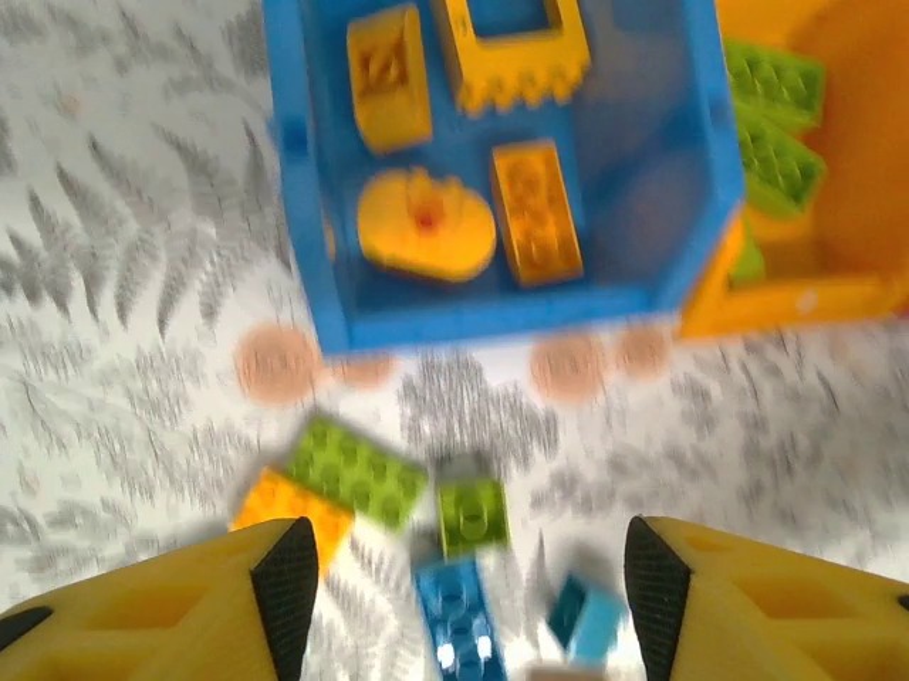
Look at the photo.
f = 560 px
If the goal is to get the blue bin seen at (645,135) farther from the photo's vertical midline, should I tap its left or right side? Left.
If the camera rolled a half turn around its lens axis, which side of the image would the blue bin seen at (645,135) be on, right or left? Left.
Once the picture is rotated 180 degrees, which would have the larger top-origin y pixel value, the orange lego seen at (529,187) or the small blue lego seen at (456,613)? The orange lego.
